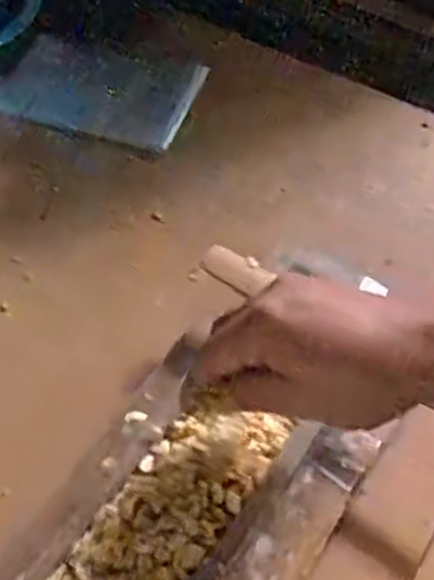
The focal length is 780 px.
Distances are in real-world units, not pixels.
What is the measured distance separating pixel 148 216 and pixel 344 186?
17.1 cm

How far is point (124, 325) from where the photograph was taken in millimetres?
604

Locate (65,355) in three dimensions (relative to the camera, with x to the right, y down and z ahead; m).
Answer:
(-0.115, 0.048, 0.594)

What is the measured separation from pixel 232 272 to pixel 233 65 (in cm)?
27.4

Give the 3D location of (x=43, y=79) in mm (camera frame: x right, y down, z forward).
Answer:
(-171, -206, 732)

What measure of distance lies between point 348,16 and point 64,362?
0.434m

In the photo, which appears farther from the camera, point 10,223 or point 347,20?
point 347,20

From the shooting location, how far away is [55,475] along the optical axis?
21.59 inches

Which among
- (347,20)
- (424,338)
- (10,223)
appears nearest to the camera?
(424,338)

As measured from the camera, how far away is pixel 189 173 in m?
0.677

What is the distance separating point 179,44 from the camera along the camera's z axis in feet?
2.391

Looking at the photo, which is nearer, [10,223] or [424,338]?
[424,338]

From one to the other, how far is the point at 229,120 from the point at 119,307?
8.50 inches

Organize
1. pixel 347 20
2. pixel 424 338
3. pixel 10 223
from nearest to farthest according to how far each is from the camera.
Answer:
pixel 424 338 → pixel 10 223 → pixel 347 20

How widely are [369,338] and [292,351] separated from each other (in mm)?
40

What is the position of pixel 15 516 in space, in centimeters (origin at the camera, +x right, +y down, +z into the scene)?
(-13.4, 14.7, 53.1)

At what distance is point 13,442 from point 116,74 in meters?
0.365

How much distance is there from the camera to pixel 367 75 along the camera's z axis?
2.457 feet

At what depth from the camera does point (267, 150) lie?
0.690 meters

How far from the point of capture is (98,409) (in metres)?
0.573

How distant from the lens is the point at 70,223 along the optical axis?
2.153 feet

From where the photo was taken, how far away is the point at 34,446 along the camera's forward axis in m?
0.558

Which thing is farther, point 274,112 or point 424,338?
point 274,112
